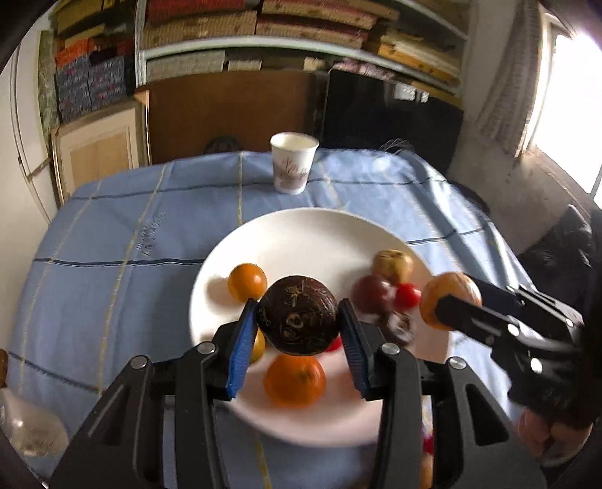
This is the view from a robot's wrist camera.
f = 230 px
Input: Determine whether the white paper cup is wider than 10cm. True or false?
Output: false
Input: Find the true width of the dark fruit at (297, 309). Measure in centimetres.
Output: Around 3.9cm, I'd say.
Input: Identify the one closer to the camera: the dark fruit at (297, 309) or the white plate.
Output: The closer one is the dark fruit.
